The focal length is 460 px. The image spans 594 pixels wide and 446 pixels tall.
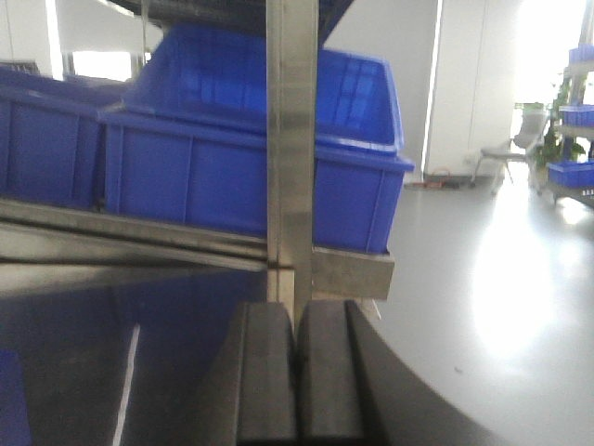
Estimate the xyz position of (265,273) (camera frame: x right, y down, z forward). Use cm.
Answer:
(-4.2, 9.0, 62.4)

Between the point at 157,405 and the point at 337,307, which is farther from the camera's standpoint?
the point at 157,405

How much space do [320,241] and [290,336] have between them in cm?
59.5

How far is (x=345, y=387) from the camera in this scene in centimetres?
8.7

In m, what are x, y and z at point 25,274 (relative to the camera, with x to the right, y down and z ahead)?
(-0.351, 0.088, 0.604)

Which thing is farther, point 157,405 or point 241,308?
point 157,405

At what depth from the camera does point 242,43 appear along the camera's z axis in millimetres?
885

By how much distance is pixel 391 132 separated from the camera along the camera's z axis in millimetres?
733

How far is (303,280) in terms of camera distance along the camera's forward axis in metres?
0.64

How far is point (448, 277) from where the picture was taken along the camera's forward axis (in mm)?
2390

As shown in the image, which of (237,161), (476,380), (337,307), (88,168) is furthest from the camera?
(476,380)

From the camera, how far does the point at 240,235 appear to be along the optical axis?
0.68 metres

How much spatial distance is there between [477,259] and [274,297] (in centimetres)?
231.8

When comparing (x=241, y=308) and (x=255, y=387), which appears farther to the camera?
(x=241, y=308)

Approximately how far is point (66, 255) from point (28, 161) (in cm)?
18.4

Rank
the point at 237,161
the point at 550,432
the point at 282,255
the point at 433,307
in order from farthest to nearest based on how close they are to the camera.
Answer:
the point at 433,307 > the point at 550,432 > the point at 237,161 > the point at 282,255

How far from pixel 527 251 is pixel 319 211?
97.41 inches

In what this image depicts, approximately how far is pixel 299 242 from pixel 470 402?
3.767 feet

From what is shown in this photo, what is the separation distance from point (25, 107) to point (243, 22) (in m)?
0.47

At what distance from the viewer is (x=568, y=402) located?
4.856 ft

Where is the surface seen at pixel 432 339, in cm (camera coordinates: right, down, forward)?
(52.6, 51.8, 181.6)

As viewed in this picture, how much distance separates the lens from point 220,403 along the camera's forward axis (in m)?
0.08

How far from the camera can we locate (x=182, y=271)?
630mm
